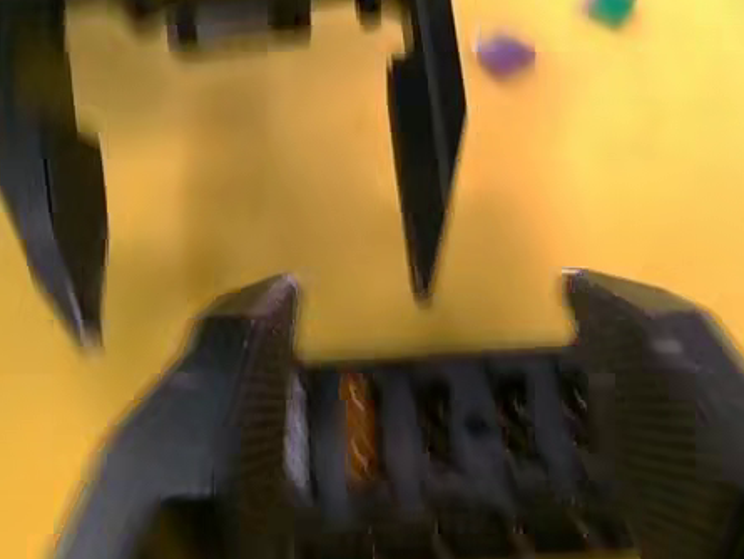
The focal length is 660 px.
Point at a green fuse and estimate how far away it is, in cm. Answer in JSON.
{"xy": [611, 5], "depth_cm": 25.0}
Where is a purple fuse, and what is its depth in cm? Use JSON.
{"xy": [502, 54], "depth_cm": 23.8}
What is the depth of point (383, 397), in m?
0.15
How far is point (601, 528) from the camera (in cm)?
14.5
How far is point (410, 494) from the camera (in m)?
0.14
